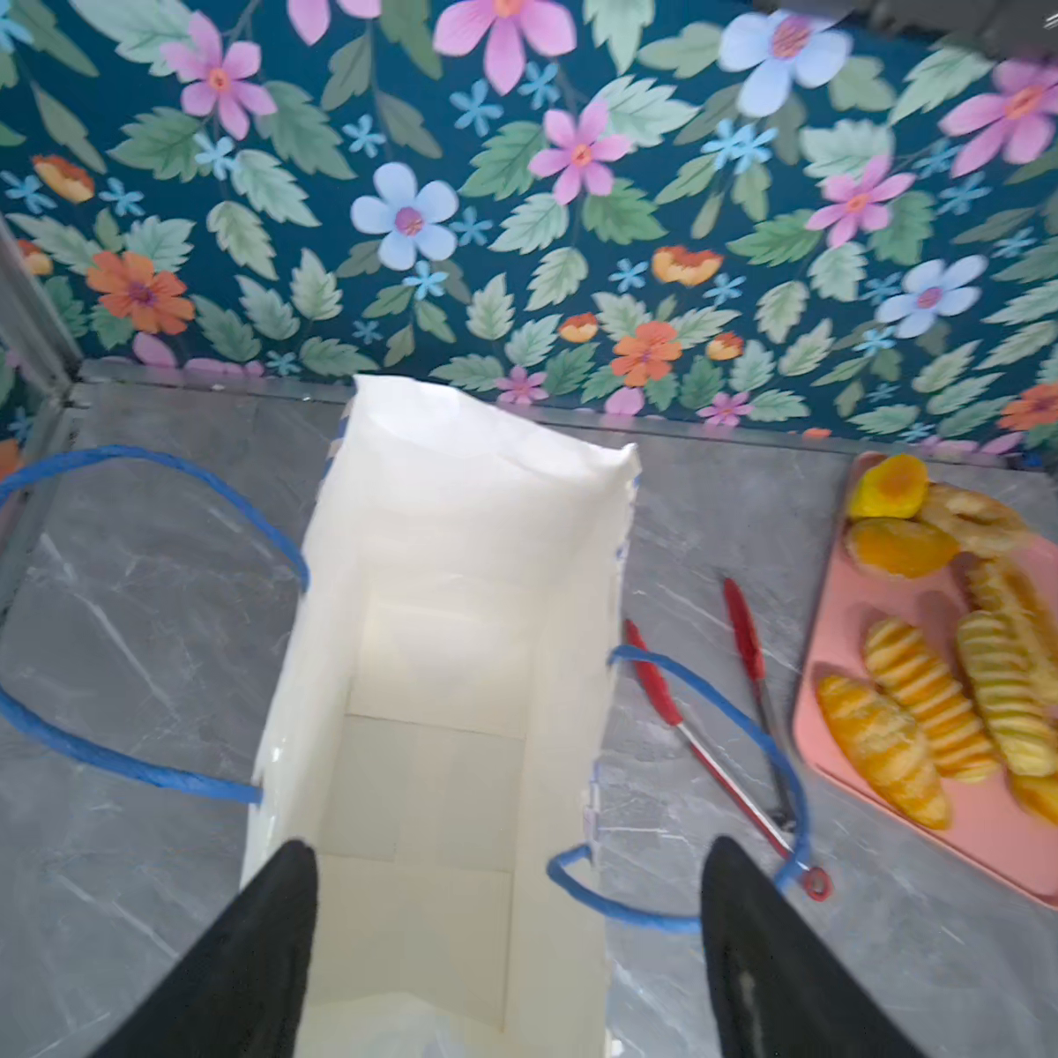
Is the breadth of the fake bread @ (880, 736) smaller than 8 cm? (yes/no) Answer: Yes.
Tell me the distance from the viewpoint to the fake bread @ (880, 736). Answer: About 50.3 cm.
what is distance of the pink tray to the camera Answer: About 51.9 cm.
